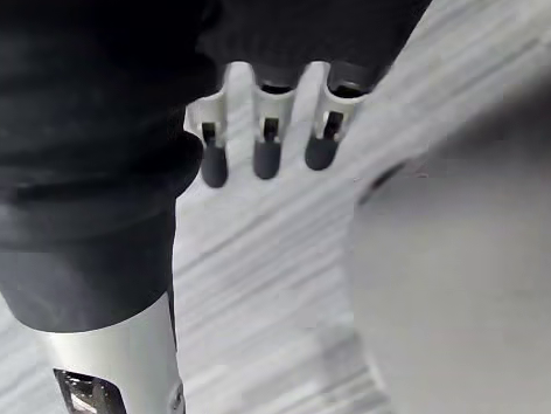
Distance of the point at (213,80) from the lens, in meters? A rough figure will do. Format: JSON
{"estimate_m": 0.08}
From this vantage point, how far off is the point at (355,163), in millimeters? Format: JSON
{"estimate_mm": 643}
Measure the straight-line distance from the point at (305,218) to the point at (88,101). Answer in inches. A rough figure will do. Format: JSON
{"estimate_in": 23}
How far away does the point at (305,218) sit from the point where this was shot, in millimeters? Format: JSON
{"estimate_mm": 639}
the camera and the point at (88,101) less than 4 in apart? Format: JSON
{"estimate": true}
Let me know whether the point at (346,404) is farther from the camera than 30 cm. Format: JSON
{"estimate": true}
